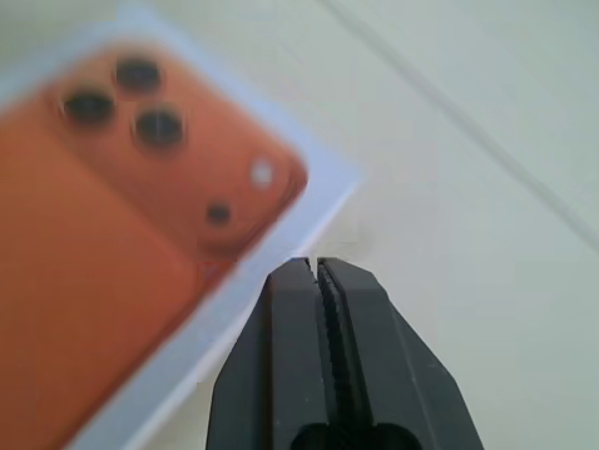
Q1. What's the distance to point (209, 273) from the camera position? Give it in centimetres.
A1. 14 cm

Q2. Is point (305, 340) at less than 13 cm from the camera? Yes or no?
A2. yes

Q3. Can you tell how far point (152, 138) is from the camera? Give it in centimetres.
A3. 15 cm

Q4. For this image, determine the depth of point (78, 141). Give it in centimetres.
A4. 15 cm

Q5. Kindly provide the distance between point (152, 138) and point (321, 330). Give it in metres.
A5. 0.10 m

